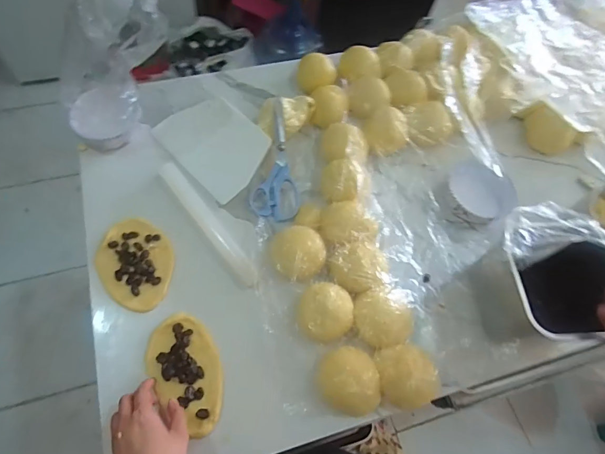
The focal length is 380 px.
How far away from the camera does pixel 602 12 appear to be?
74.5 centimetres

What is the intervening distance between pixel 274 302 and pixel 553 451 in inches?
47.63

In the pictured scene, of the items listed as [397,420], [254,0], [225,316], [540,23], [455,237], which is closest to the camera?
[225,316]

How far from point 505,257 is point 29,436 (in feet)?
4.567

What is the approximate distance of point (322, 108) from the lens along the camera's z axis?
0.622 m

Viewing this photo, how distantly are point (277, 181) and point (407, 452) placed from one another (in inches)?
57.07

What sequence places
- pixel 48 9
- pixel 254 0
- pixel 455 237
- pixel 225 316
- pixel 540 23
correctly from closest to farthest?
pixel 225 316 → pixel 455 237 → pixel 540 23 → pixel 48 9 → pixel 254 0

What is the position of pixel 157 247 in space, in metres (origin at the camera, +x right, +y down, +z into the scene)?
(-0.199, 0.028, 0.506)

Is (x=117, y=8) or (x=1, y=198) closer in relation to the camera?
(x=1, y=198)

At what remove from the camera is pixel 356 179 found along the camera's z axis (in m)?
0.547

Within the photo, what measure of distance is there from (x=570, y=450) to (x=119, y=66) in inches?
80.74

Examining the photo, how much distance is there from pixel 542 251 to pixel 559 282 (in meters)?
0.092

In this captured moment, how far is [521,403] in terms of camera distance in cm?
127.3

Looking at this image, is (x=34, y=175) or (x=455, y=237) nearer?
(x=455, y=237)

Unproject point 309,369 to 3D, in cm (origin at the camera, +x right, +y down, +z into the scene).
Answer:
(0.8, 17.1, 45.5)

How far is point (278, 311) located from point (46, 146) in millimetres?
1374

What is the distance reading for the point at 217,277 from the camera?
49.6 cm

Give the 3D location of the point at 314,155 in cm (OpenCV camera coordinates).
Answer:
(1.8, -11.3, 60.3)

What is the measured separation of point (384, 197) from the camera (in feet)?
1.867

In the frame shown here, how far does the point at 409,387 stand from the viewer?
1.407ft

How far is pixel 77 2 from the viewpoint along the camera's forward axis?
1370mm

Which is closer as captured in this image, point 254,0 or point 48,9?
point 48,9

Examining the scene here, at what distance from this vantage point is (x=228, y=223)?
0.535 metres
